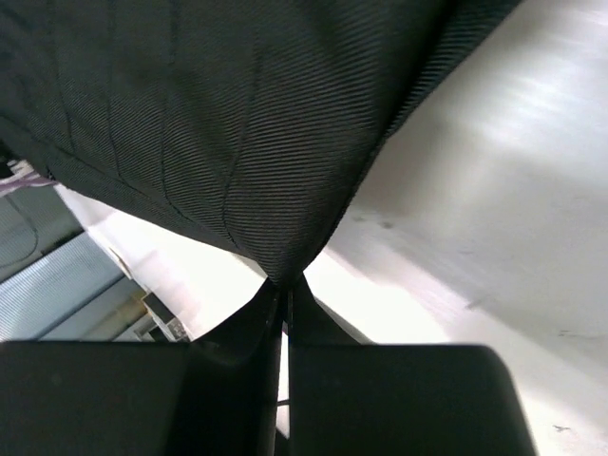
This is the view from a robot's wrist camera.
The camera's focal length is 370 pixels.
- Is the spot at (584,184) further away from the camera than the spot at (166,309)?
- No
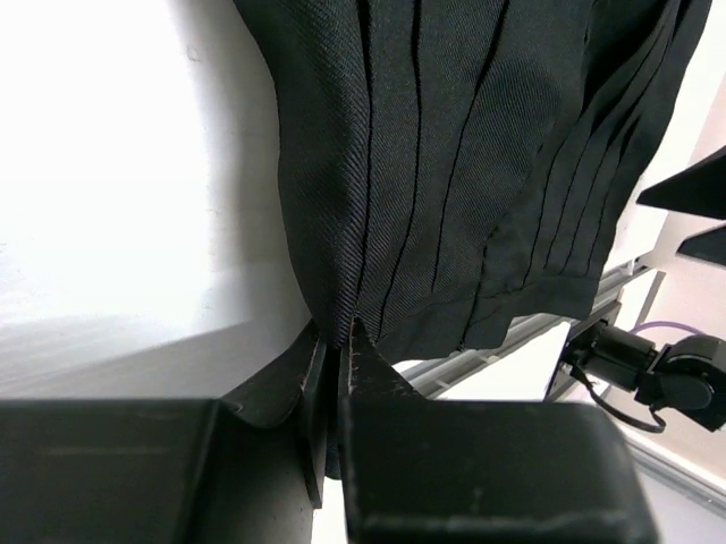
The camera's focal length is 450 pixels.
- Is the spot at (501,136) further away from the camera than the spot at (555,302)?
- No
